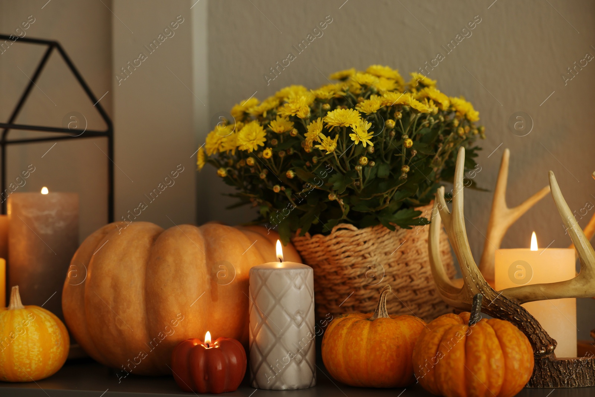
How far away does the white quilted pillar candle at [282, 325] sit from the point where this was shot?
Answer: 80.3 centimetres
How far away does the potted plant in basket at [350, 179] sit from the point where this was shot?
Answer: 85.6 centimetres
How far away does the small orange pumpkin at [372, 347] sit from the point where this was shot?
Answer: 78.3 centimetres
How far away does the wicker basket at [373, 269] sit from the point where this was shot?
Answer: 90.9 centimetres
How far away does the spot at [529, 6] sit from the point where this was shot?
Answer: 104.0 centimetres
